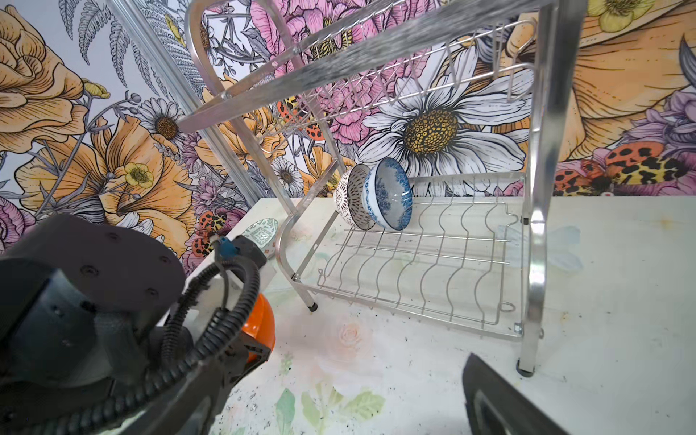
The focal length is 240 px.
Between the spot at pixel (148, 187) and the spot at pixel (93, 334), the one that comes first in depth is the spot at pixel (93, 334).
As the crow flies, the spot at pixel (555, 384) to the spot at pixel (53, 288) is 40cm.
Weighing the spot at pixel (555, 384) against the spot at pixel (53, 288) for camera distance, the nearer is the spot at pixel (53, 288).
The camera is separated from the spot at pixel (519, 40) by 33cm.
